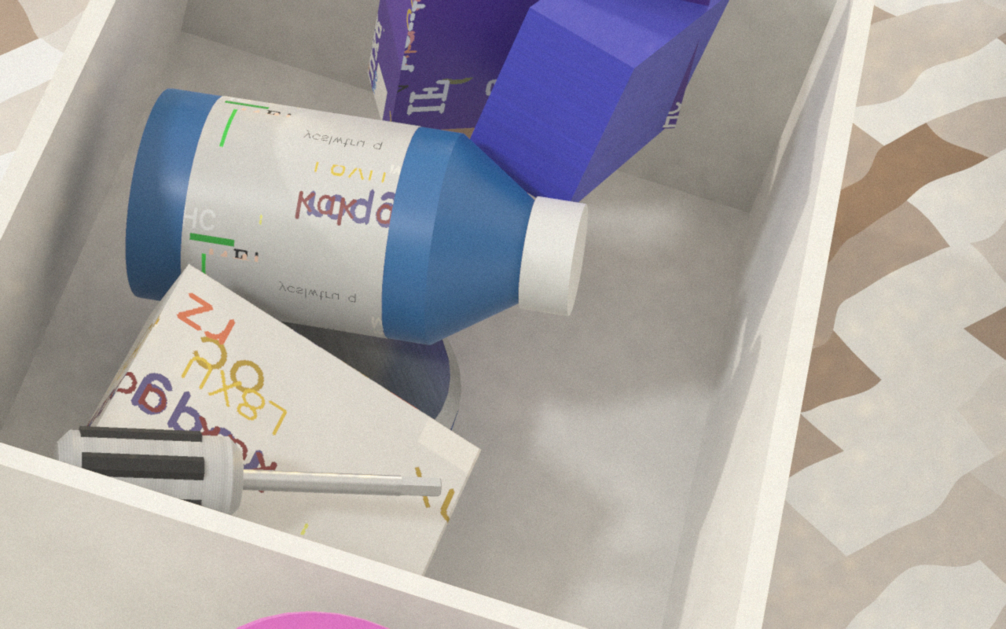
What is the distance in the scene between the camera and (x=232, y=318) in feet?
2.56

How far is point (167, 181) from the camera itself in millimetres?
798

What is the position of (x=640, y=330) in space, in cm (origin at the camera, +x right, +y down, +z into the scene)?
(4.1, 0.5, 92.3)

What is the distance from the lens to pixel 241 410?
2.520 ft

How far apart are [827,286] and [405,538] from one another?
23.6 centimetres

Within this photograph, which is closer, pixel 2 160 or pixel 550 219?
pixel 550 219

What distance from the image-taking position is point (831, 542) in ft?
2.91

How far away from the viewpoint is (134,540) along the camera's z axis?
2.242ft

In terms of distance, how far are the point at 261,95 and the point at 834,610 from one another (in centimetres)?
24.3

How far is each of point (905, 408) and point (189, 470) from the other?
11.15 inches

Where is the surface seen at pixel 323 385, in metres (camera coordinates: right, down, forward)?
(-0.046, 0.018, 0.784)

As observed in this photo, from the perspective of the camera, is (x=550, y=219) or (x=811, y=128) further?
(x=811, y=128)

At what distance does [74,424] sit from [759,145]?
240 mm

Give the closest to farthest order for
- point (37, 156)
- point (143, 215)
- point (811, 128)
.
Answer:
point (37, 156) → point (143, 215) → point (811, 128)

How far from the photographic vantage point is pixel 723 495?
798 mm

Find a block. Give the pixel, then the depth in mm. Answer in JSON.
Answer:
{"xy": [589, 88], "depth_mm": 812}

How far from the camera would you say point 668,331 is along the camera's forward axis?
926 millimetres

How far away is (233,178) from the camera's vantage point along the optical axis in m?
0.80
